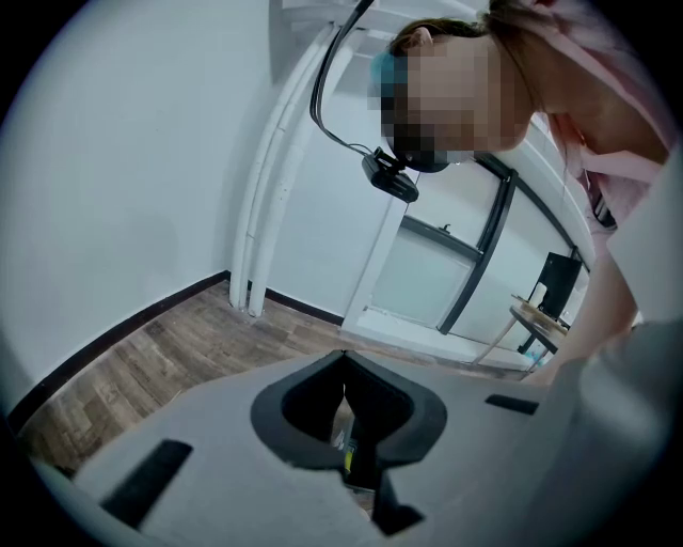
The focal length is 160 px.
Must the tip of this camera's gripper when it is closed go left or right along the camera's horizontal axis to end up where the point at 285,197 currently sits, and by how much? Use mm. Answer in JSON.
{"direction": "left", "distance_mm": 271}

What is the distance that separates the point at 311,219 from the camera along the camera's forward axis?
3.115ft

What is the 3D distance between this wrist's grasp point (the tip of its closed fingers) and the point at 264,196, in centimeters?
86.7

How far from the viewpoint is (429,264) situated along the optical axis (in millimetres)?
1246

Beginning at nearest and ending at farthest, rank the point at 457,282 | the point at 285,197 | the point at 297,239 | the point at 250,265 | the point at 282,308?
the point at 285,197, the point at 250,265, the point at 297,239, the point at 282,308, the point at 457,282

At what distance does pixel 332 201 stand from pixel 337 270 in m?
0.430

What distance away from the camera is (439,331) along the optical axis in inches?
54.10

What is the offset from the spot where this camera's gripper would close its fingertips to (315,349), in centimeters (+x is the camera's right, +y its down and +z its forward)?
(-15.2, 40.4, 77.7)

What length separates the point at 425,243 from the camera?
119.5 centimetres

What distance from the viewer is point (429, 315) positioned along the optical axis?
139.0 centimetres

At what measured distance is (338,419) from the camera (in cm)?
55.8

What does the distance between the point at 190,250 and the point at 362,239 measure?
1.041 meters

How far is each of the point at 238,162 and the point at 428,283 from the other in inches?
67.46

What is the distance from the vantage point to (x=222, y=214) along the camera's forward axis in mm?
908

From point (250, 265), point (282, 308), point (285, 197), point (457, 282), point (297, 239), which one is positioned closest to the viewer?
point (285, 197)

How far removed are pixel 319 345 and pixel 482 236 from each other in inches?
62.30

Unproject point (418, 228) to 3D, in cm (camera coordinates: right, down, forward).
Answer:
(60.3, -33.6, 114.3)

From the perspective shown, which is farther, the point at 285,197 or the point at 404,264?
the point at 404,264

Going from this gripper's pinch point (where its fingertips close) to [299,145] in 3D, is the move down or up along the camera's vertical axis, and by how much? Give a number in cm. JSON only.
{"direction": "up", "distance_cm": 64.8}

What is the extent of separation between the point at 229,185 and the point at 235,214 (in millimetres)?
213

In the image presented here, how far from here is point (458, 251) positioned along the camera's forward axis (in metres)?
1.154

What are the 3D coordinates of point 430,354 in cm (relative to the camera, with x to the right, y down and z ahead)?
(74.0, 67.3, 113.6)

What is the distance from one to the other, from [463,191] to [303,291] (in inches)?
58.57

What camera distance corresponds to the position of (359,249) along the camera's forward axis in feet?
3.202

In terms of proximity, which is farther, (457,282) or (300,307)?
(457,282)

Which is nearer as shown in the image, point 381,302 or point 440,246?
point 440,246

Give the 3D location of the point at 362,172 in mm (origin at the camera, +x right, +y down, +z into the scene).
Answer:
(127, -568, 833)
